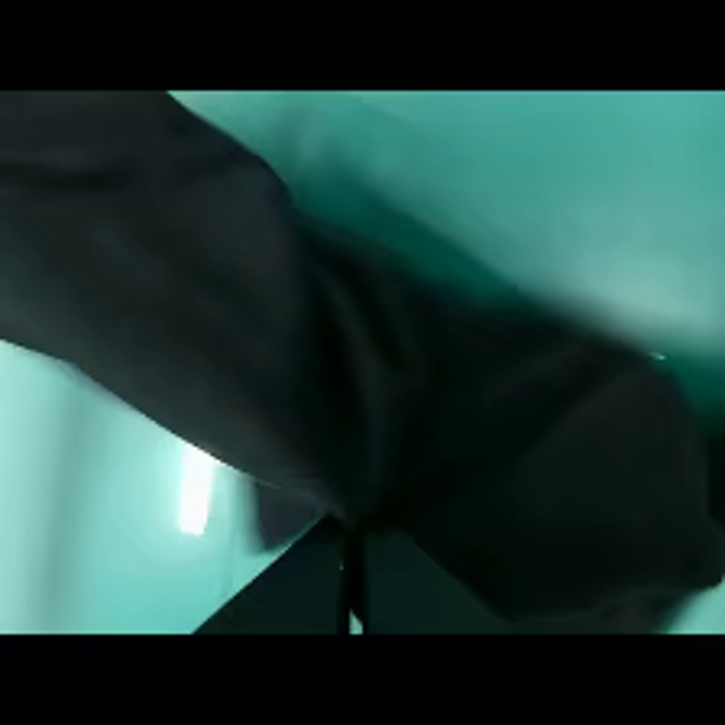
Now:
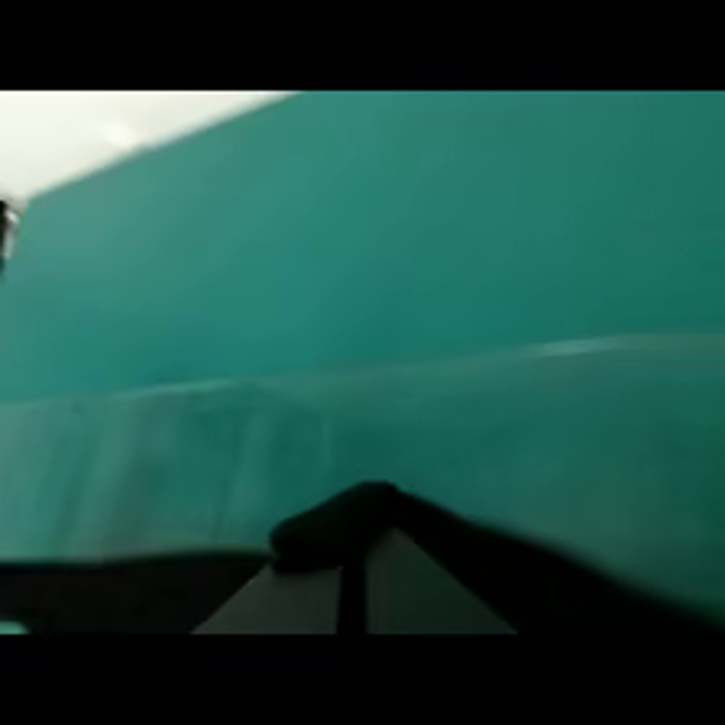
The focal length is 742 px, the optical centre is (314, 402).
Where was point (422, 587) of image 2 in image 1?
on the gripper
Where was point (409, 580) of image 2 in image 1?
on the gripper
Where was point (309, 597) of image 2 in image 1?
on the gripper
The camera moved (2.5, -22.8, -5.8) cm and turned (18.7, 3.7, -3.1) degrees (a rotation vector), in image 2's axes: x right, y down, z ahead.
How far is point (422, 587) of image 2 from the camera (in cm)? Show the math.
Match in image 1: it moves with the camera, so can't triangulate
Depth by eye: about 11.9 cm
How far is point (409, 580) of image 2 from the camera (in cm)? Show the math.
Match in image 1: it moves with the camera, so can't triangulate
Depth by eye: about 12.3 cm
